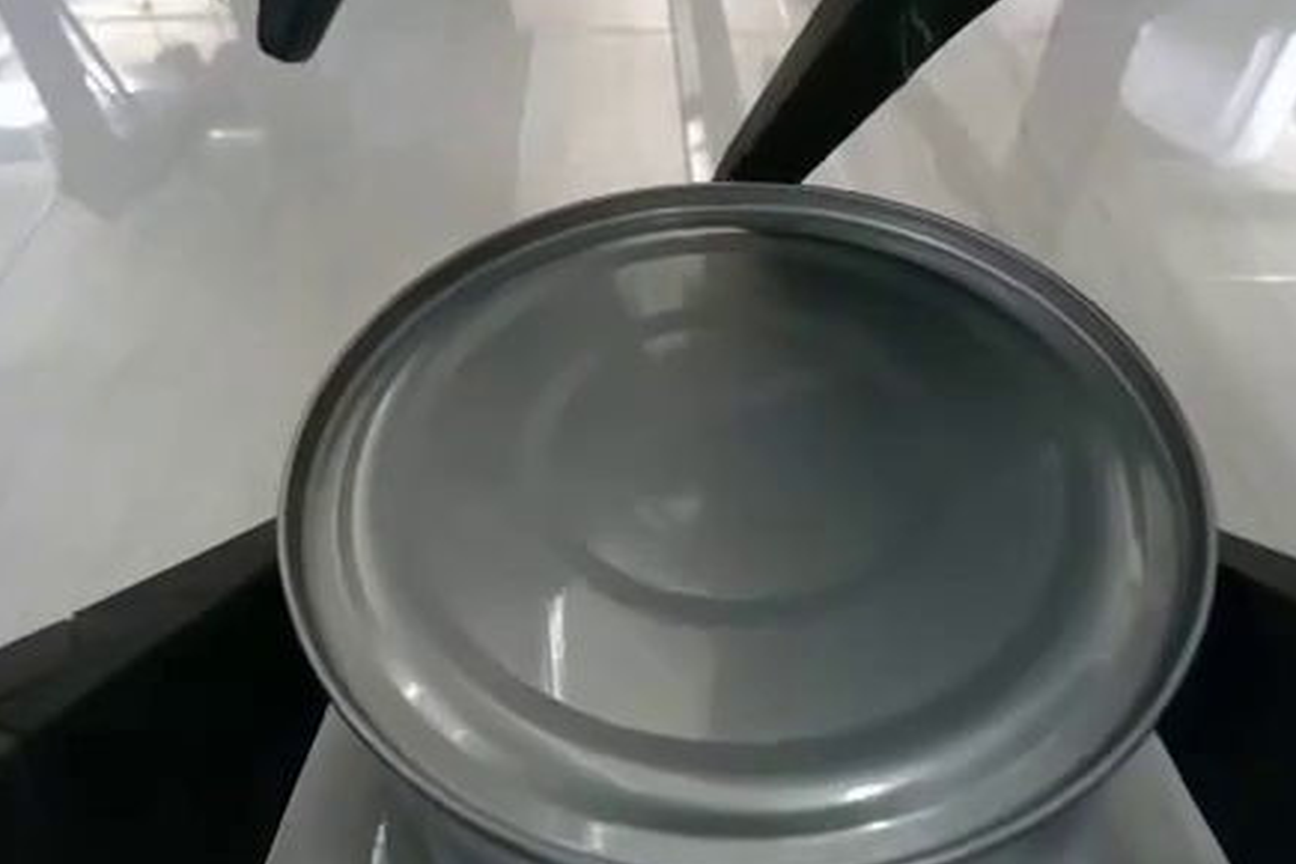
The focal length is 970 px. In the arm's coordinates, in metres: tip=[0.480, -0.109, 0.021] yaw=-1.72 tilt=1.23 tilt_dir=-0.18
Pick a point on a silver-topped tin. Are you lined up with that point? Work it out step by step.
Silver-topped tin: pixel (746, 525)
Where the gripper would land if it went straight down: (732, 538)
Offset right in the image ≈ -0.002 m
Offset up in the image ≈ -0.014 m
Image right, in the arm's axes = (cos(yaw), sin(yaw)) = (cos(-1.72), sin(-1.72)) = (-0.149, -0.989)
Image up, in the arm's axes = (-sin(yaw), cos(yaw)) = (0.989, -0.149)
Move = offset right · image right + offset up · image up = -0.002 · (-0.149, -0.989) + (-0.014) · (0.989, -0.149) = (-0.014, 0.004) m
Target = tip + move = (0.480, -0.109) + (-0.014, 0.004) = (0.466, -0.105) m
Length of the move = √((-0.014)² + 0.004²) = 0.015 m
Lined up (within 0.02 m)? 0.015 < 0.02, so yes
